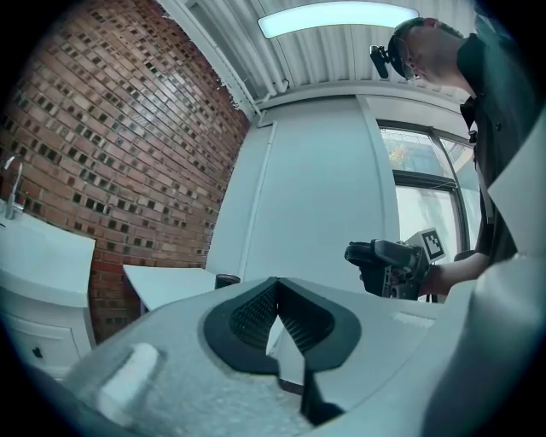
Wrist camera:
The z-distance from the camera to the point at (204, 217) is 100.5 centimetres.
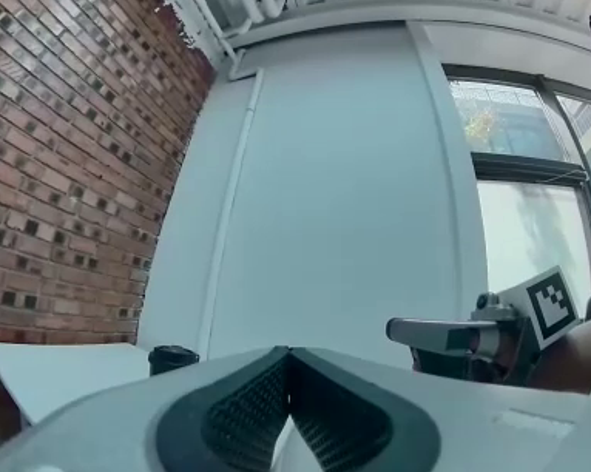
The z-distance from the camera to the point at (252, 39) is 135.9 centimetres.
